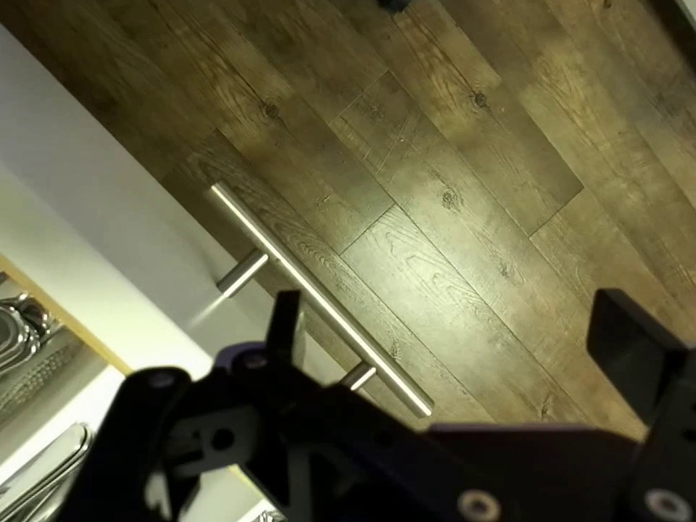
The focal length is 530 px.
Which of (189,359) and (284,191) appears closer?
(189,359)

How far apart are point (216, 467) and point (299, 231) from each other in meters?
0.91

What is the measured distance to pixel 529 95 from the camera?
3.352 ft

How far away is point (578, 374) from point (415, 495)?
47.24 inches

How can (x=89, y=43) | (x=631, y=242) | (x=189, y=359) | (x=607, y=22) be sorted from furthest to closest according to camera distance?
(x=631, y=242), (x=607, y=22), (x=89, y=43), (x=189, y=359)

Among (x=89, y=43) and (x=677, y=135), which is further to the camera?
(x=677, y=135)

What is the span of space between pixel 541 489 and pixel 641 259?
118.6 centimetres

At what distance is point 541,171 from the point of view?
1054 mm

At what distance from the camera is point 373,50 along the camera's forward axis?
973 millimetres

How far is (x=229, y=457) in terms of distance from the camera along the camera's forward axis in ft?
0.38

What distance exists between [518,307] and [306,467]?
1.07m

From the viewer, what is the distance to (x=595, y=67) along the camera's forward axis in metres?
1.03

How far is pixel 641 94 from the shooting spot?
104.7cm

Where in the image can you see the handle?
(325, 301)

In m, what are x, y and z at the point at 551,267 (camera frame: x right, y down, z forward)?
(0.419, 0.013, 1.093)

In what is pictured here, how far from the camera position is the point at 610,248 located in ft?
3.61

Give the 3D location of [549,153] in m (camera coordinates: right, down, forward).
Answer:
(0.398, -0.212, 1.048)

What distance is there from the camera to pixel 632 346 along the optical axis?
137 millimetres
